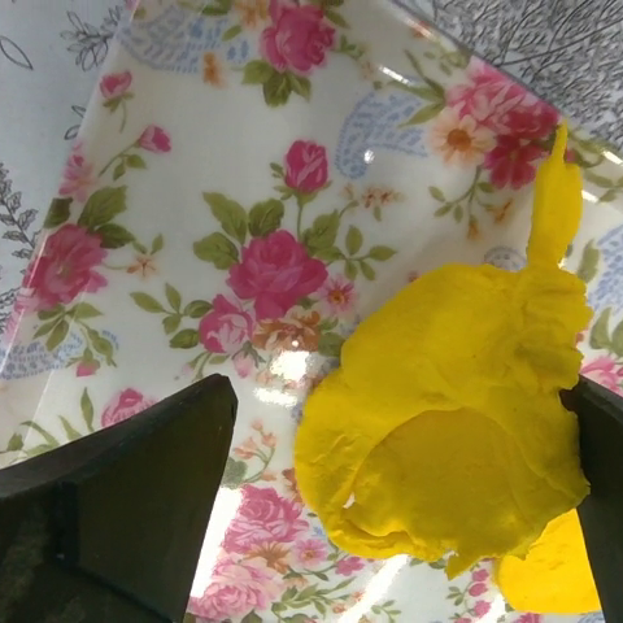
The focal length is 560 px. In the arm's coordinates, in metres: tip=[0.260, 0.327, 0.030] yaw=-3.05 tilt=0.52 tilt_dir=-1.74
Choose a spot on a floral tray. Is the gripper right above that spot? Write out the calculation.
Floral tray: at (230, 156)
Going straight down, the gripper lands at: (393, 386)
Gap right in the image ~ -0.039 m
Gap up in the image ~ 0.058 m
Image right, in the arm's axes = (cos(yaw), sin(yaw)) = (cos(-3.05), sin(-3.05)) = (-0.996, -0.091)
Image up, in the arm's axes = (-sin(yaw), cos(yaw)) = (0.091, -0.996)
Move = gap right * image right + gap up * image up = -0.039 * (-0.996, -0.091) + 0.058 * (0.091, -0.996) = (0.044, -0.054) m
Target = tip + move = (0.260, 0.327) + (0.044, -0.054) = (0.304, 0.273) m
Distance to move = sqrt(0.044**2 + (-0.054)**2) = 0.070 m
Lined up (within 0.02 m)? 0.070 >= 0.02, so no
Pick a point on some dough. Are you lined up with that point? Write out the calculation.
Dough: at (451, 428)
Going straight down, the gripper lands at: (393, 386)
Gap right in the image ~ 0.010 m
Gap up in the image ~ -0.001 m
Image right, in the arm's axes = (cos(yaw), sin(yaw)) = (cos(-3.05), sin(-3.05)) = (-0.996, -0.091)
Image up, in the arm's axes = (-sin(yaw), cos(yaw)) = (0.091, -0.996)
Move = gap right * image right + gap up * image up = 0.010 * (-0.996, -0.091) + (-0.001) * (0.091, -0.996) = (-0.010, 0.000) m
Target = tip + move = (0.260, 0.327) + (-0.010, 0.000) = (0.250, 0.327) m
Distance to move = sqrt((-0.010)**2 + 0.000**2) = 0.010 m
Lined up (within 0.02 m)? 0.010 < 0.02, so yes
